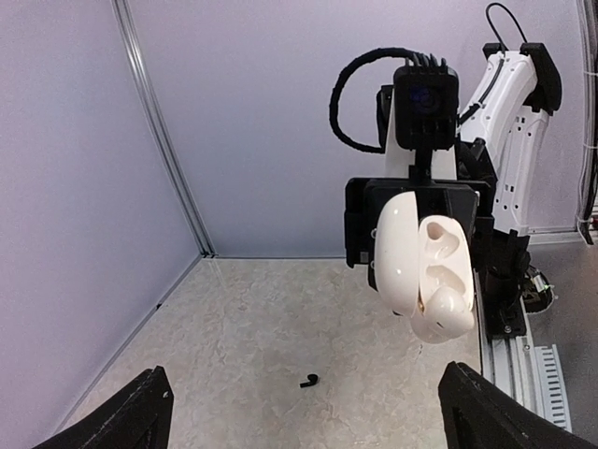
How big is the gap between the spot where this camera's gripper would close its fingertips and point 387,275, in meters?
0.045

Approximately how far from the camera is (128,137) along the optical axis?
0.734m

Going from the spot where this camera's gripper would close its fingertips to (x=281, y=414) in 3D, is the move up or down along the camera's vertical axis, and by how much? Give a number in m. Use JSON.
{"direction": "down", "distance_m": 0.232}

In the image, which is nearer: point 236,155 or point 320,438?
point 320,438

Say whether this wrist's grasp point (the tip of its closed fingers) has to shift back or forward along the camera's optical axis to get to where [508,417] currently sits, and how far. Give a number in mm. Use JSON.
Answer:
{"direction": "back", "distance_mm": 36}

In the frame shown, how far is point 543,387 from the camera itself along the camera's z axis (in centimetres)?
33.7

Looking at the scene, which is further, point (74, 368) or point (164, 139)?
point (164, 139)

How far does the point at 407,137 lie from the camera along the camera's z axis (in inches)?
6.85

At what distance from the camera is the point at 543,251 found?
0.570m

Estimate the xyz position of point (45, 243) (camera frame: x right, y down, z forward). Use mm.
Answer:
(-506, 37, 520)

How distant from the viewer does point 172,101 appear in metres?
0.773

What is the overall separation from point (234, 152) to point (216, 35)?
293 mm

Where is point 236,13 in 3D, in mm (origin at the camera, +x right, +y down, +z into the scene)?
(-137, -459, 609)

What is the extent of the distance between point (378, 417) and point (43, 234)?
67.7 cm

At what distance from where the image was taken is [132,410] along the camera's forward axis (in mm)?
71

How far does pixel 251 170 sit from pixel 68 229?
1.493ft

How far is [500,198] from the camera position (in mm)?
426

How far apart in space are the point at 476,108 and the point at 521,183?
164 millimetres

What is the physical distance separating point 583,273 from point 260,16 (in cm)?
84.3

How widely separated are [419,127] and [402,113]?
0.040ft

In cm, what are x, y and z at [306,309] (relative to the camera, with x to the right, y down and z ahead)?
(1.4, 16.5, 63.4)

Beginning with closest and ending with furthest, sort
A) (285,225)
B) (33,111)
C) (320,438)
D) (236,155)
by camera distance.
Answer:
(320,438) → (33,111) → (236,155) → (285,225)

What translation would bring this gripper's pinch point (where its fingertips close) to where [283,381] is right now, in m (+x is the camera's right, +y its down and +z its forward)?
(-0.028, 0.202, 0.401)

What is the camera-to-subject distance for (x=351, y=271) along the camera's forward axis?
705 millimetres

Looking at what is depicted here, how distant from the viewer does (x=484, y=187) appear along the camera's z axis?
0.626ft

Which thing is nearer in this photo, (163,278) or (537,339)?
(537,339)

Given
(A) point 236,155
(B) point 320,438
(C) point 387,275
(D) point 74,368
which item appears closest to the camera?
(C) point 387,275
